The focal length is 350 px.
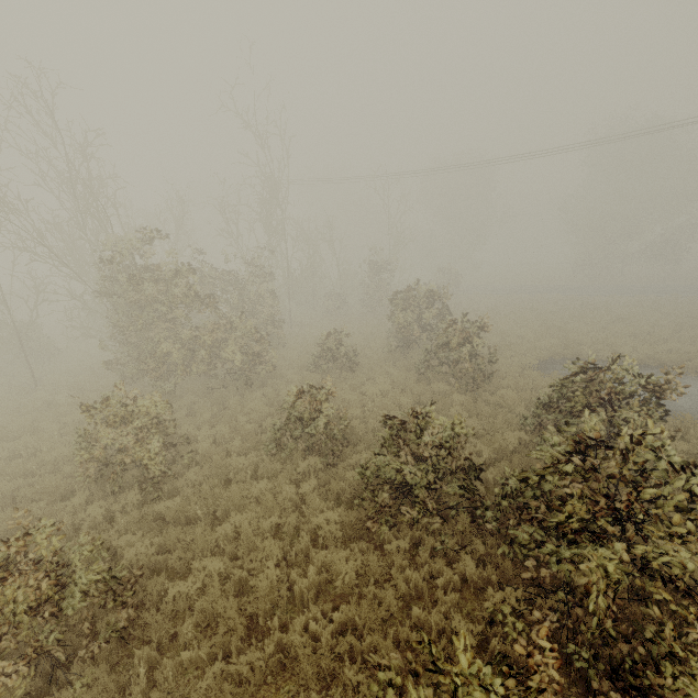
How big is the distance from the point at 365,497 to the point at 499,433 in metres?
4.17

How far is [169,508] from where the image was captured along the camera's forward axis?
7.62 meters

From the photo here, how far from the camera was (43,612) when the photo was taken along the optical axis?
450 cm

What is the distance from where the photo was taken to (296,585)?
19.8 feet

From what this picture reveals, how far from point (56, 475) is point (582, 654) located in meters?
11.5

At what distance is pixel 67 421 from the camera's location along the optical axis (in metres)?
11.8

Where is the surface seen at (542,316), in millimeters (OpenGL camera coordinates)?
(13280, 2255, -24205)

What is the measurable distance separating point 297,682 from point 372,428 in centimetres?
684

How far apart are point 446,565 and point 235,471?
17.7 ft

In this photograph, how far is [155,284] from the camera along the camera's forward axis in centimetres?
1202

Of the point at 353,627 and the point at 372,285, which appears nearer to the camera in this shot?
the point at 353,627

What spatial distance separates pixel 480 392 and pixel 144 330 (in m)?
12.9

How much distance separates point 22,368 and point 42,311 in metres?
30.1

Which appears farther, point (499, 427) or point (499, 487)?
point (499, 427)

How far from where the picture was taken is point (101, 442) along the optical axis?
766cm

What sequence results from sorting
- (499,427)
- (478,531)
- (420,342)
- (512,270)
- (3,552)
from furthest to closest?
(512,270) > (420,342) > (499,427) > (478,531) > (3,552)

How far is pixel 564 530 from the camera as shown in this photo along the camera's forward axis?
441cm

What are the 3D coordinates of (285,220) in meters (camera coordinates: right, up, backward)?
(-4.46, 8.95, -24.51)

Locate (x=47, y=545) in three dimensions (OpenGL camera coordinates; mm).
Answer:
(-6252, -4085, -7275)

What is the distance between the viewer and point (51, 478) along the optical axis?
9.06 meters

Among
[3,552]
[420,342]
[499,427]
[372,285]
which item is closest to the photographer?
[3,552]

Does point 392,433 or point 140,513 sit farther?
point 140,513
